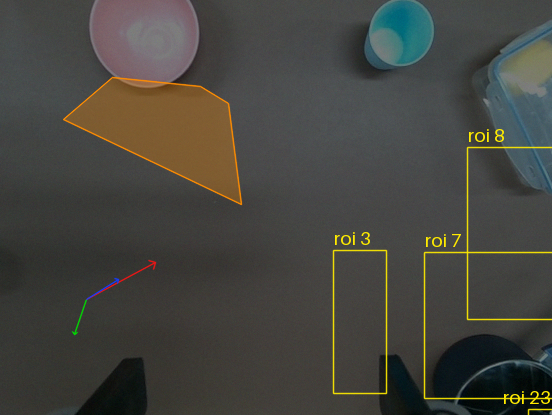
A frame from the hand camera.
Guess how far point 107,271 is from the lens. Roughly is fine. It's 60 cm away.
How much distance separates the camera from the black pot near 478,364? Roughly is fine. I'd say 54 cm.
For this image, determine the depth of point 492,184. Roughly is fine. Close to 57 cm.
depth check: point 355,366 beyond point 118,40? Yes
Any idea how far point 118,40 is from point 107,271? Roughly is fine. About 32 cm, straight-line.
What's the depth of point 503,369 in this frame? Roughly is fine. The depth is 54 cm.
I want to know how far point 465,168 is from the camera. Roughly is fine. Point 465,168 sits about 57 cm away.
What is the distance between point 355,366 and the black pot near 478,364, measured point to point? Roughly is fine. ~18 cm
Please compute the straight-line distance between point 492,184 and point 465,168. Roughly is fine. They're about 5 cm apart.
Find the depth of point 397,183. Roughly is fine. It's about 57 cm away.
